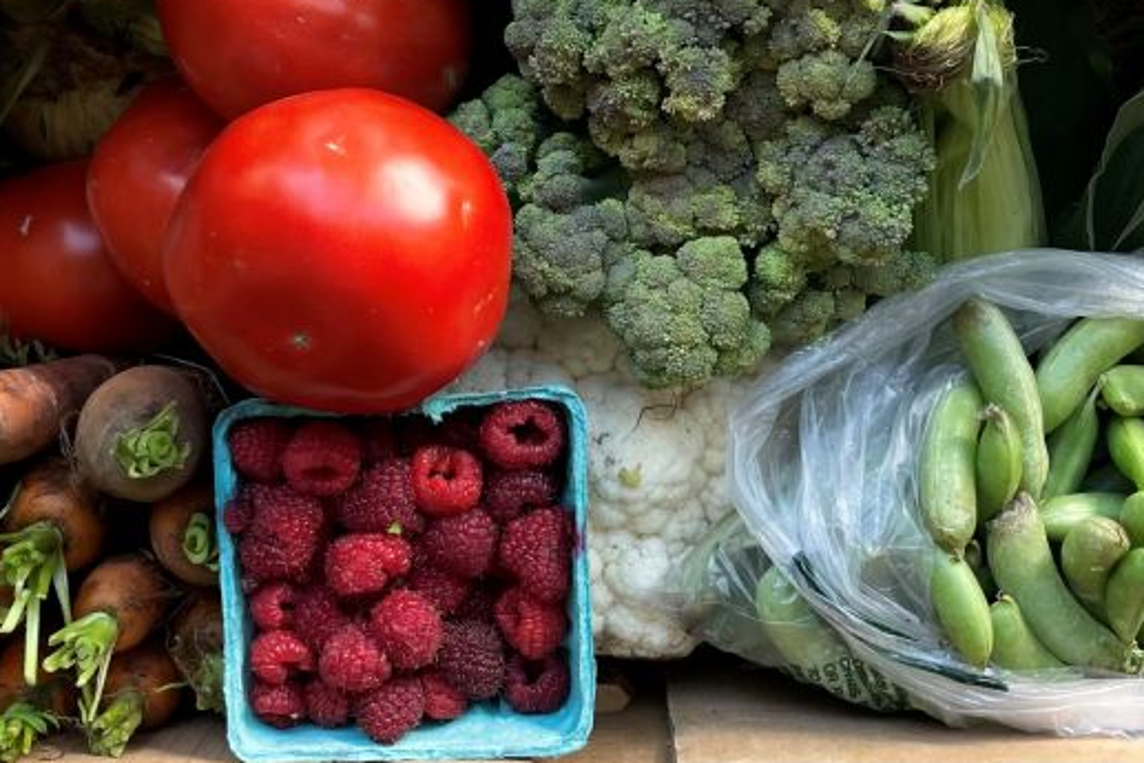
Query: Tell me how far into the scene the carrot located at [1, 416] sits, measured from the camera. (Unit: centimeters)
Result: 57.6
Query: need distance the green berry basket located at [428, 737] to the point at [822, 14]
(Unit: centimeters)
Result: 24.6
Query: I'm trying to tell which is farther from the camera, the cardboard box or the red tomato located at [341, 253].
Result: cardboard box
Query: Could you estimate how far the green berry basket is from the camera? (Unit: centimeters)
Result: 58.5
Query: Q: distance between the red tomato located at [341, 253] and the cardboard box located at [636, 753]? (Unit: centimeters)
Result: 19.6
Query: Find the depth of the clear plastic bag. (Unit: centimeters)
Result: 60.0
